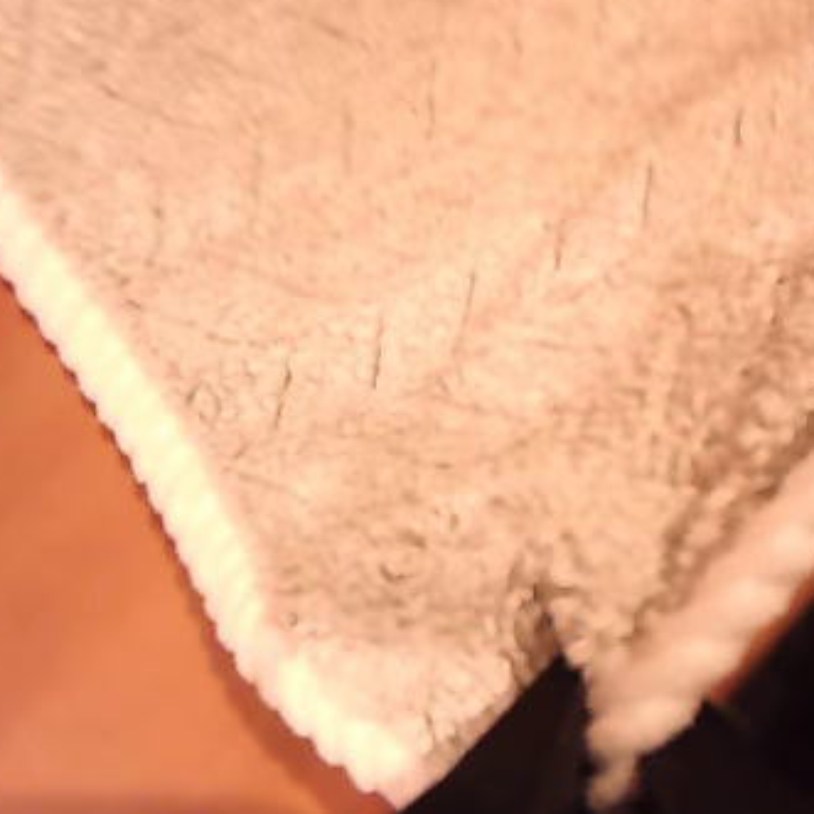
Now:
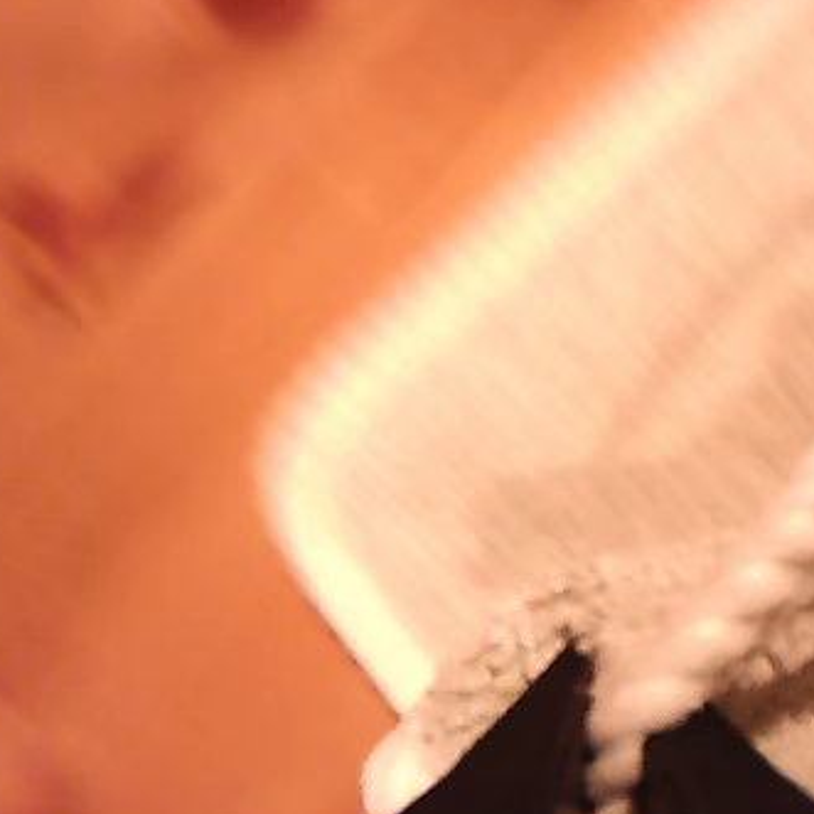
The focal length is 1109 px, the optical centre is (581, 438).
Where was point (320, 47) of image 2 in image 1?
out of view
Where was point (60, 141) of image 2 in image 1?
out of view
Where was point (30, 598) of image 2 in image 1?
out of view
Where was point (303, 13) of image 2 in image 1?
out of view
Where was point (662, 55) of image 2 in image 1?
out of view
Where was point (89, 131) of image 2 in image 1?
out of view
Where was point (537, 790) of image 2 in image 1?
on the gripper
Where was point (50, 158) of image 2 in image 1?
out of view
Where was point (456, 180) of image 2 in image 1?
out of view
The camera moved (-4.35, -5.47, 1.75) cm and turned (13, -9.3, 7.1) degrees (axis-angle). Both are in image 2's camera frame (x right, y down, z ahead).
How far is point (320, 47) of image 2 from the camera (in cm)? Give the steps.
In image 1: out of view, so can't triangulate
Depth by eye ≈ 25.6 cm
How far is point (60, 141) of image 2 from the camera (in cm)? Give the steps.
In image 1: out of view, so can't triangulate
Depth by eye ≈ 25.2 cm
